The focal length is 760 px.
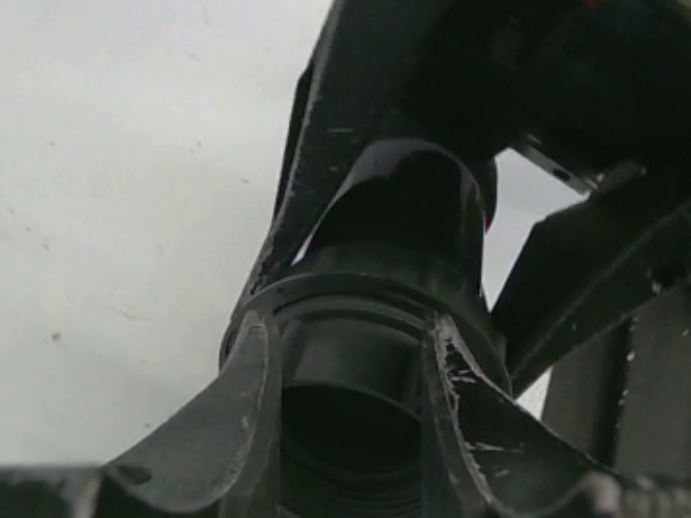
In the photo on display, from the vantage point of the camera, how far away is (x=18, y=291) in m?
0.394

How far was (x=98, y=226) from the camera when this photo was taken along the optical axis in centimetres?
42.6

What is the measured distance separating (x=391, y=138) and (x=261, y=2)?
0.392 meters

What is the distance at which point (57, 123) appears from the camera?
1.525 feet

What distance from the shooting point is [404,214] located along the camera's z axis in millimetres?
187

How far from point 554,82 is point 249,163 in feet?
1.051

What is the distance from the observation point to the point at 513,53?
175mm

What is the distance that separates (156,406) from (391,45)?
26.8 centimetres

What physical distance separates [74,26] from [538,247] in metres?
0.426

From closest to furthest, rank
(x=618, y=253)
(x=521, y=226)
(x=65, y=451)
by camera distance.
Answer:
(x=618, y=253), (x=65, y=451), (x=521, y=226)

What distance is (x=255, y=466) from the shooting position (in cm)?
7.9

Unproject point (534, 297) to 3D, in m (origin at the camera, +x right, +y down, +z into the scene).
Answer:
(0.047, 0.010, 0.188)

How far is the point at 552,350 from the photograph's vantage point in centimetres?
18.2

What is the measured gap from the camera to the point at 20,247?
0.410m

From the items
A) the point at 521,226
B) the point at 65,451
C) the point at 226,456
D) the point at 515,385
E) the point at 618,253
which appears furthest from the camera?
the point at 521,226

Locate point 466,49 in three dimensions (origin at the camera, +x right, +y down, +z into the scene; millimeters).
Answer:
(29, -51, 181)

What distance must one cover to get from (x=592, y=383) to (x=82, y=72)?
1.217ft

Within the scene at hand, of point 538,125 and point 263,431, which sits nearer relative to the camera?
point 263,431

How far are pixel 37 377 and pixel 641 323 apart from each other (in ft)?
1.086

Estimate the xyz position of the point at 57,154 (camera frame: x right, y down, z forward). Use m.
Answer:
(-0.170, -0.062, 0.451)

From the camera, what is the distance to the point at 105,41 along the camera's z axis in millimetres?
514

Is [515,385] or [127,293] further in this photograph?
[127,293]

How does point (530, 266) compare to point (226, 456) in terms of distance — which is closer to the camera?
point (226, 456)
